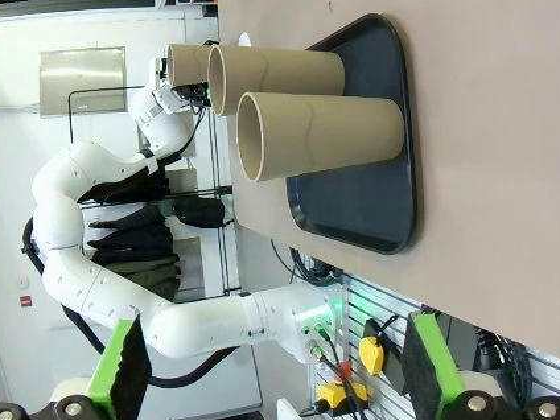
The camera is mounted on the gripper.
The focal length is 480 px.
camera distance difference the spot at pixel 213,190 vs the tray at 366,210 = 3.691 meters.
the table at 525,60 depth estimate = 0.319 meters.
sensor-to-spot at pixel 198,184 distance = 4.249 meters.
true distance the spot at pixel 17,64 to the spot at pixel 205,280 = 2.581 meters.
